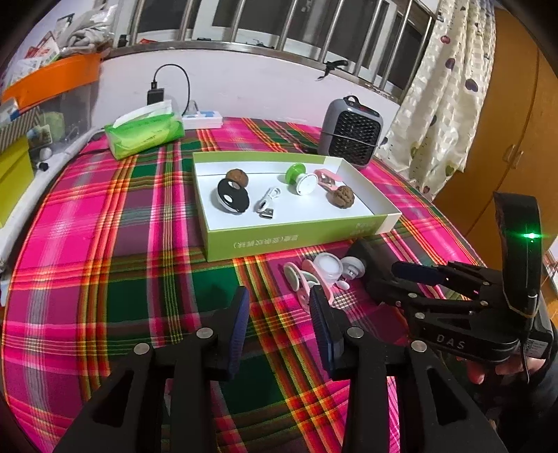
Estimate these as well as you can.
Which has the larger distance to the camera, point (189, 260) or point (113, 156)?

point (113, 156)

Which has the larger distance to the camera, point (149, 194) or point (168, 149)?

point (168, 149)

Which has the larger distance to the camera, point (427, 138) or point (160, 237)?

point (427, 138)

